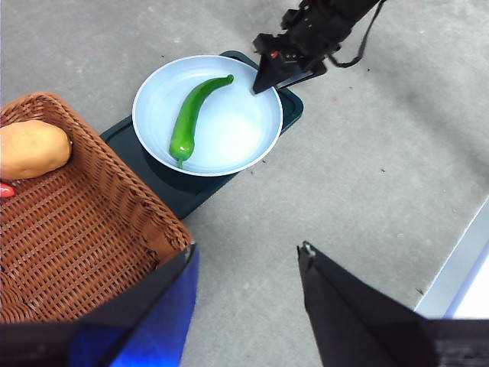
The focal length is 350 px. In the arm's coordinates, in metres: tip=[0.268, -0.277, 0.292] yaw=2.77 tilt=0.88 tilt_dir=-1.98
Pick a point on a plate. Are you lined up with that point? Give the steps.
Plate: at (237, 133)
Going straight down, the gripper lands at: (237, 339)
Offset right in the picture ≈ -0.005 m
Offset up in the picture ≈ 0.264 m
Picture right, in the arm's axes = (cos(yaw), sin(yaw)) = (cos(2.77), sin(2.77)) = (-0.932, 0.363)
Picture up, in the arm's axes = (-sin(yaw), cos(yaw)) = (-0.363, -0.932)
Move = offset right × picture right + offset up × picture up = -0.005 × (-0.932, 0.363) + 0.264 × (-0.363, -0.932) = (-0.091, -0.248) m
Target = tip + move = (0.268, -0.277) + (-0.091, -0.248) = (0.177, -0.525) m
Distance to move = √((-0.091)² + (-0.248)²) = 0.264 m
Lined up (within 0.02 m)? 0.264 ≥ 0.02, so no
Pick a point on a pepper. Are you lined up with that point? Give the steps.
Pepper: at (190, 117)
Going straight down, the gripper lands at: (237, 339)
Offset right in the picture ≈ -0.067 m
Offset up in the picture ≈ 0.262 m
Picture right, in the arm's axes = (cos(yaw), sin(yaw)) = (cos(2.77), sin(2.77)) = (-0.932, 0.363)
Picture up, in the arm's axes = (-sin(yaw), cos(yaw)) = (-0.363, -0.932)
Move = offset right × picture right + offset up × picture up = -0.067 × (-0.932, 0.363) + 0.262 × (-0.363, -0.932) = (-0.033, -0.269) m
Target = tip + move = (0.268, -0.277) + (-0.033, -0.269) = (0.235, -0.546) m
Distance to move = √((-0.033)² + (-0.269)²) = 0.271 m
Lined up (within 0.02 m)? 0.271 ≥ 0.02, so no
